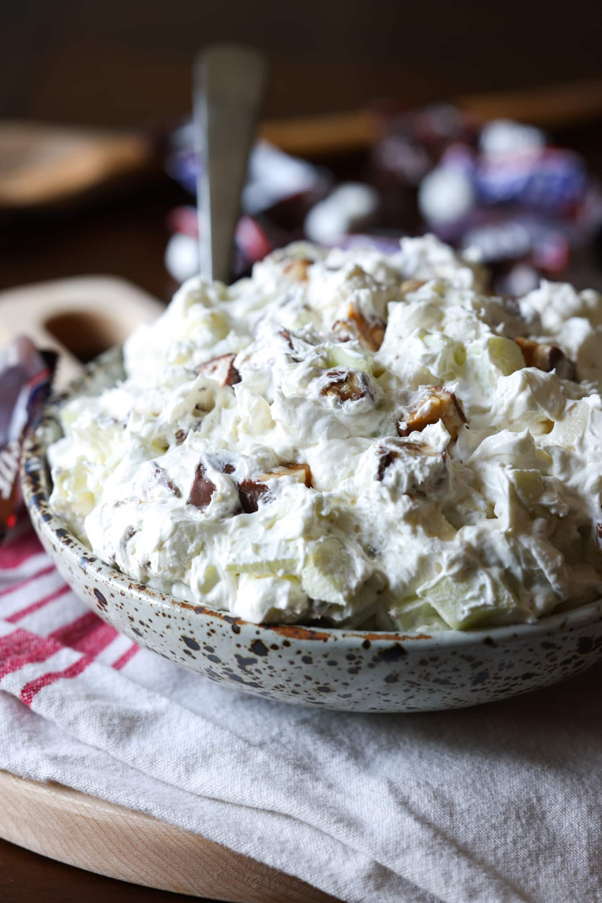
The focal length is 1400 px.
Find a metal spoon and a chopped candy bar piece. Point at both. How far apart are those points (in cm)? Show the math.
Metal spoon: pixel (223, 144), depth ≈ 55.1 cm
Chopped candy bar piece: pixel (433, 412), depth ≈ 36.5 cm
Gap in the image plane ≈ 12.8 cm
Depth gap = 55.1 - 36.5 = 18.6 cm
Total distance = √(gap in the image plane² + depth gap²) = √(12.8² + 18.6²) = 22.6 cm
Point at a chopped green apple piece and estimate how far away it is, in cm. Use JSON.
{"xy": [469, 600], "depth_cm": 33.9}
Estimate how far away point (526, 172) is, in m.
0.695
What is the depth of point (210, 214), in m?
0.537
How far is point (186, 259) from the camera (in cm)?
66.3
